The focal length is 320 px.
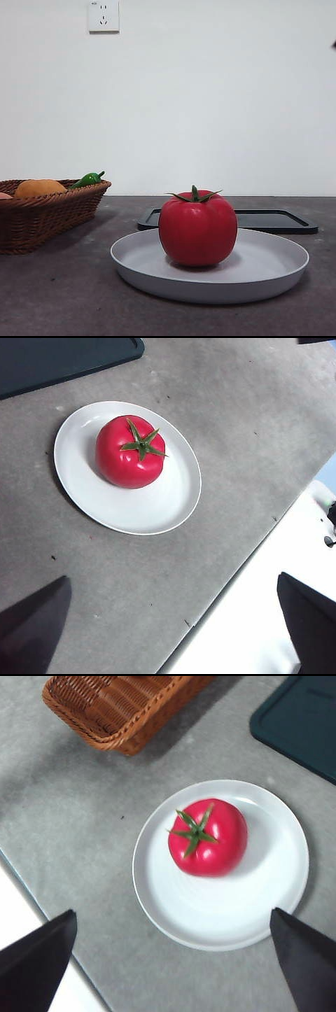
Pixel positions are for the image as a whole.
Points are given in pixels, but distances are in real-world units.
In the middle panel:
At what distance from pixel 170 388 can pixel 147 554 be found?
0.28 meters

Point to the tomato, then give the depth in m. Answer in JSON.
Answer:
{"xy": [129, 452], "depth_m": 0.353}

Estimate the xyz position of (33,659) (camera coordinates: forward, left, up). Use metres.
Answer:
(0.097, 0.040, -0.046)

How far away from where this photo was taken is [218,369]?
0.58 m

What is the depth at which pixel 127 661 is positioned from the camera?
31.4cm

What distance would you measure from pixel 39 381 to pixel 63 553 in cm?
21.7

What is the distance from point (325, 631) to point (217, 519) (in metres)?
0.35

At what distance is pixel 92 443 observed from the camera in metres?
0.40

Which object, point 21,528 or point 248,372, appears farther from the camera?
point 248,372

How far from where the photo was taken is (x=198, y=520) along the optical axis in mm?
422

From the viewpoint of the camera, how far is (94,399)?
43.0 centimetres

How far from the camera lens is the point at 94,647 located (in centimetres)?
30.7

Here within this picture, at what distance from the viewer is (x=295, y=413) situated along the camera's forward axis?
0.64 meters

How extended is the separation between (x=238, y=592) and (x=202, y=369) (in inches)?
15.24

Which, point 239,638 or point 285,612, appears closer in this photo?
point 285,612

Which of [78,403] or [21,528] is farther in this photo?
[78,403]

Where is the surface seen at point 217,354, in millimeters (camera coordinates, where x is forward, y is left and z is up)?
(602, -93, 287)

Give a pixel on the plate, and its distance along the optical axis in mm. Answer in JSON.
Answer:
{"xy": [164, 503], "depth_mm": 407}

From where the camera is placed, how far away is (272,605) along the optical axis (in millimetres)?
415
